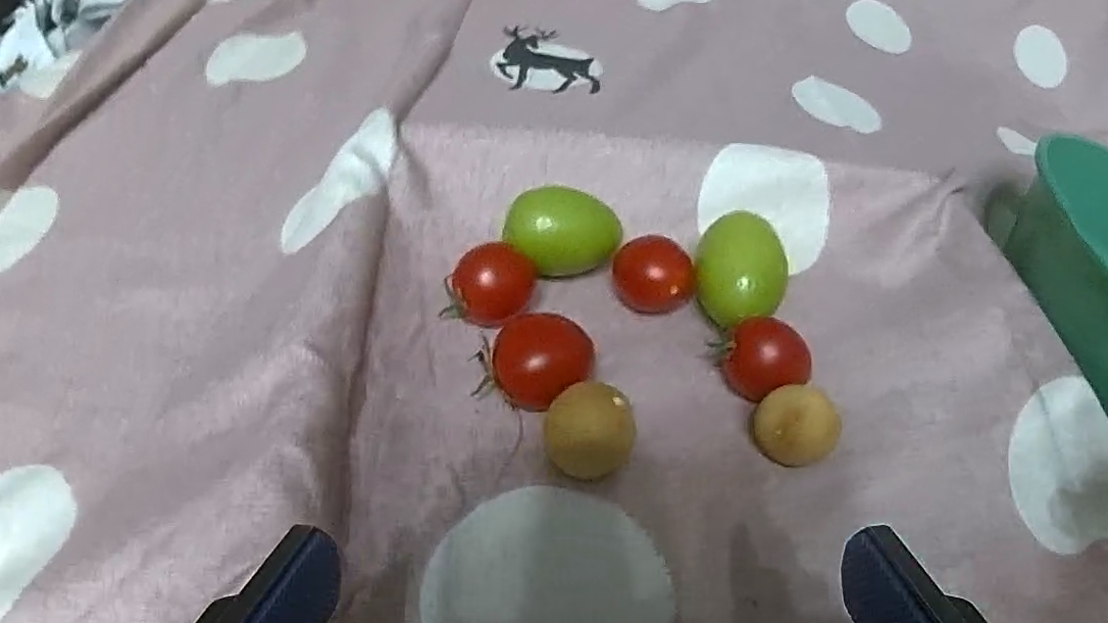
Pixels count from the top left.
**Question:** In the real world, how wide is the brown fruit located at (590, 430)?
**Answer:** Approximately 2.6 centimetres.

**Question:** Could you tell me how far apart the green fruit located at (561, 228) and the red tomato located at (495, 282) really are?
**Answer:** Approximately 3.3 centimetres.

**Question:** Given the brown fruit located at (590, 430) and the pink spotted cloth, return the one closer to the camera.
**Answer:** The brown fruit.

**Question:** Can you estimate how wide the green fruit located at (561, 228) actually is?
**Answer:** Approximately 4.0 centimetres.

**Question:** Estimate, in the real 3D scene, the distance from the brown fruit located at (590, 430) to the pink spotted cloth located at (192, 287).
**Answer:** Approximately 16.4 centimetres.

